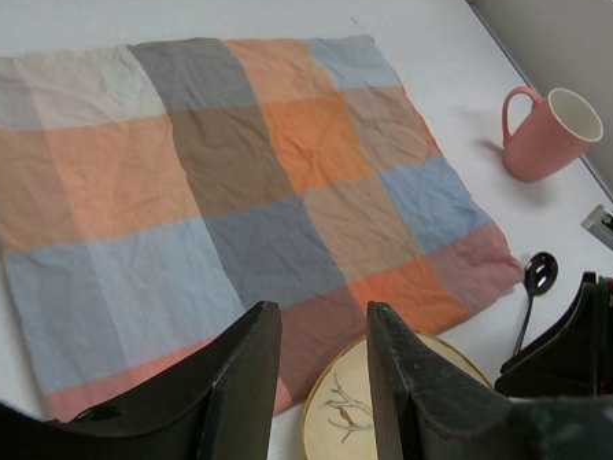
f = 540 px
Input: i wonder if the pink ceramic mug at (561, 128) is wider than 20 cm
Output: no
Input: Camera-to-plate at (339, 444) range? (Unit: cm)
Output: 41.1
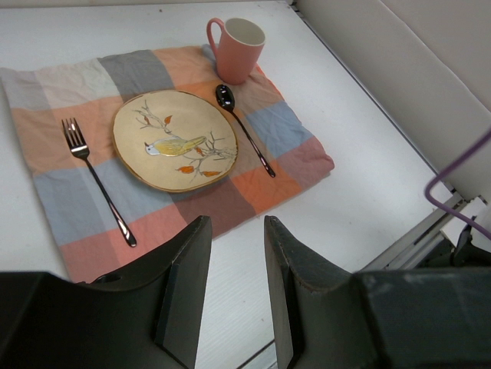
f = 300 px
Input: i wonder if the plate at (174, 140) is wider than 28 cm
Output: no
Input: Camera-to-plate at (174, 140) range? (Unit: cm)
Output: 49.1
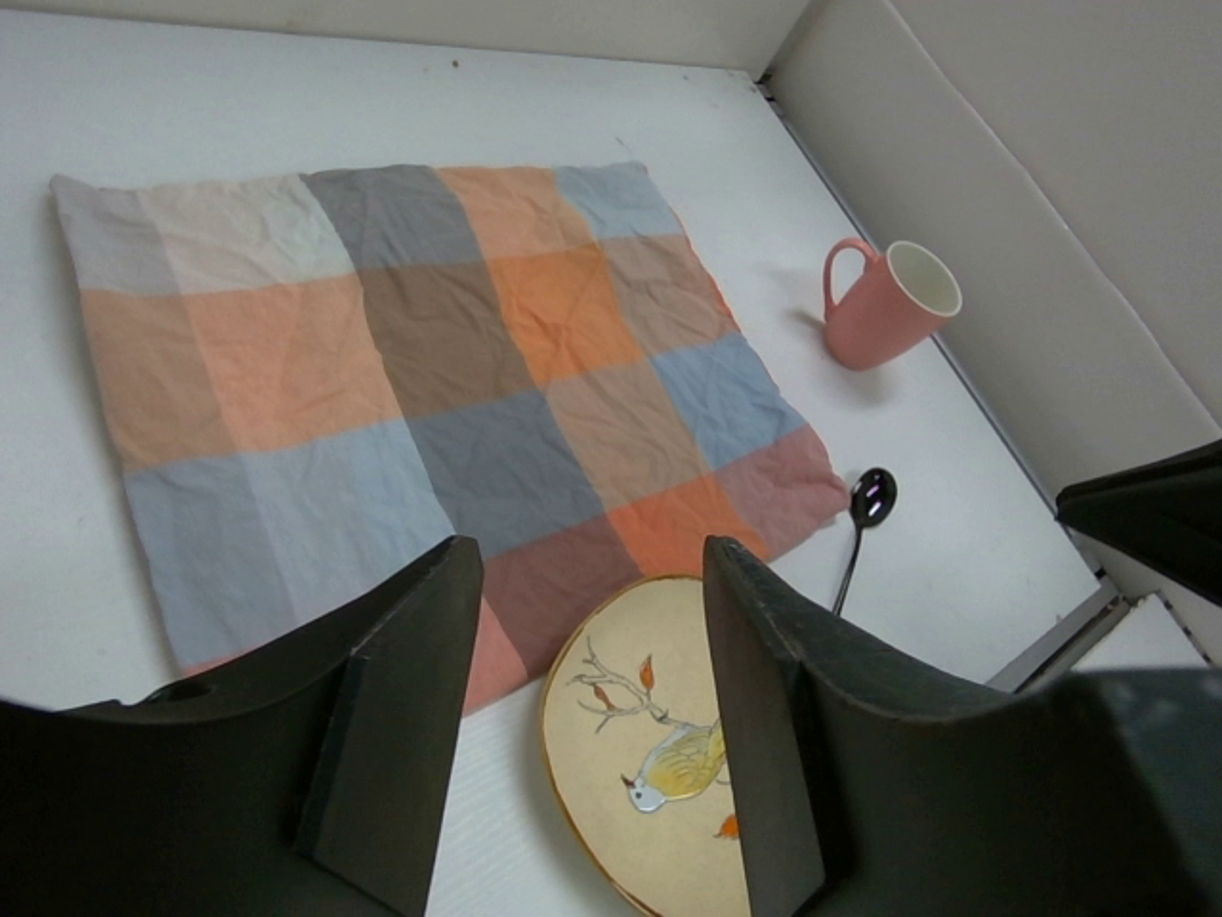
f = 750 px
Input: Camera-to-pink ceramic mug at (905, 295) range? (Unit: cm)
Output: 61.5
